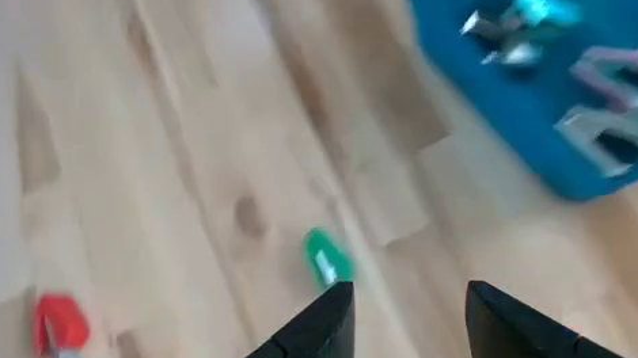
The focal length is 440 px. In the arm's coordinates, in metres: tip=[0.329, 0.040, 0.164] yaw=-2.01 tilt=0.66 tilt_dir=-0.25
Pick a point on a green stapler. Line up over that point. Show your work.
Green stapler: pixel (327, 255)
Where the gripper would land: (431, 331)
Gap right in the picture: about -0.062 m
Gap up in the picture: about 0.046 m
Picture right, in the arm's axes = (cos(yaw), sin(yaw)) = (cos(-2.01), sin(-2.01)) = (-0.425, -0.905)
Picture up, in the arm's axes = (-sin(yaw), cos(yaw)) = (0.905, -0.425)
Move = gap right * picture right + gap up * picture up = -0.062 * (-0.425, -0.905) + 0.046 * (0.905, -0.425) = (0.068, 0.037) m
New position = tip + move = (0.329, 0.040) + (0.068, 0.037) = (0.397, 0.077) m
Distance to move = sqrt(0.068^2 + 0.037^2) = 0.077 m
Lined up before the move (within 0.02 m)? 0.077 >= 0.02, so no
